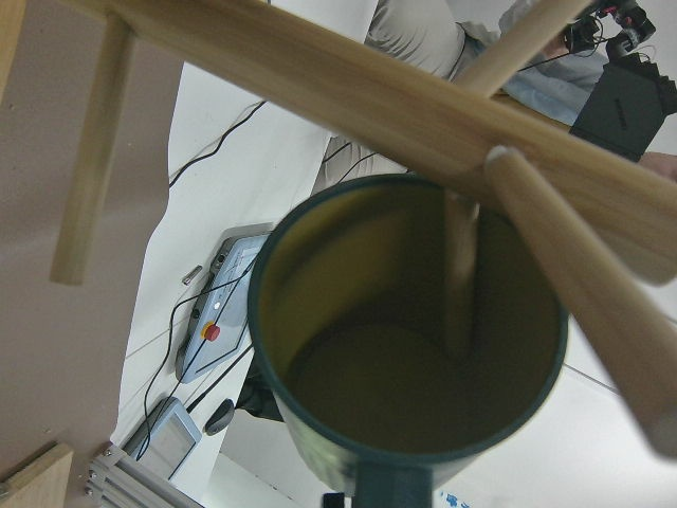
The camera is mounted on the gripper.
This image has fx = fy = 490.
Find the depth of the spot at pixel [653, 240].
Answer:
0.112 m
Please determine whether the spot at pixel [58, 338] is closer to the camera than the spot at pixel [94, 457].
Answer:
yep
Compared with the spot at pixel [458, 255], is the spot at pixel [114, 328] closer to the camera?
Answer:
nope
